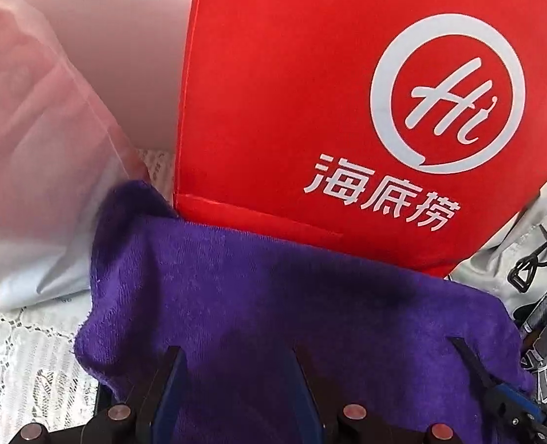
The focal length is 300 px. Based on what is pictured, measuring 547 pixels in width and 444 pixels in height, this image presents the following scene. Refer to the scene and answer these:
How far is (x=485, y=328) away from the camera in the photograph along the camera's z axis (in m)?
0.226

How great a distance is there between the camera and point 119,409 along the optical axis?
0.063m

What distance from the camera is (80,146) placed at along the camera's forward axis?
116 mm

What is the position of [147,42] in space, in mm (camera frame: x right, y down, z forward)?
(-85, -138, 181)

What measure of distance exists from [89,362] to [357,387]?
160 millimetres

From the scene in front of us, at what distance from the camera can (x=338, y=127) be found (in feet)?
0.419

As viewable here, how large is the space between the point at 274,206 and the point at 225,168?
3.6 cm

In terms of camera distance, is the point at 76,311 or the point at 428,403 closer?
the point at 76,311

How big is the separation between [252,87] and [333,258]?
0.117 metres

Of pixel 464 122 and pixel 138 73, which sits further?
pixel 138 73

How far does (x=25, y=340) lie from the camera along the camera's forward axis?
0.123 m

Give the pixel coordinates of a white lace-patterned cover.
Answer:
(10, 379)

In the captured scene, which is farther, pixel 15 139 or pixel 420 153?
pixel 420 153

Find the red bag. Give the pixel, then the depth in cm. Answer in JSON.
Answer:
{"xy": [339, 84], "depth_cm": 11.2}

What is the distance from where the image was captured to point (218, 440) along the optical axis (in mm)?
116

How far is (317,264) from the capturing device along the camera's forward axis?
0.189m

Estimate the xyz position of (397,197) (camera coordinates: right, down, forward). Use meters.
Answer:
(0.068, -0.016, 0.157)

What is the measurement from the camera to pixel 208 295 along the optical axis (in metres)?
0.170

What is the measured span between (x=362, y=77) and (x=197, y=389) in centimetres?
16.5
